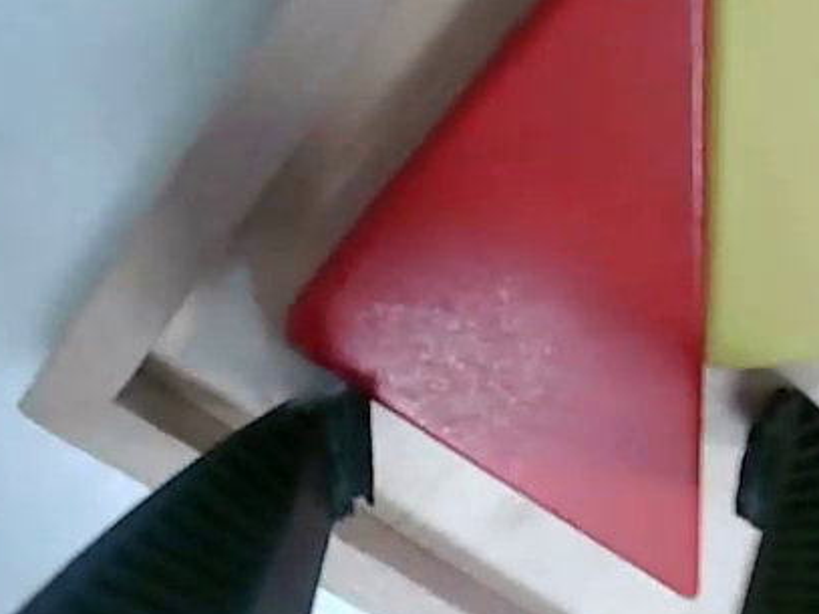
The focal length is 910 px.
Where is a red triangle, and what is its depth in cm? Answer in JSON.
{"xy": [514, 296], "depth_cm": 12.6}
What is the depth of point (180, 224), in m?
0.12
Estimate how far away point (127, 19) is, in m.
0.12
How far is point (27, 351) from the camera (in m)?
0.14
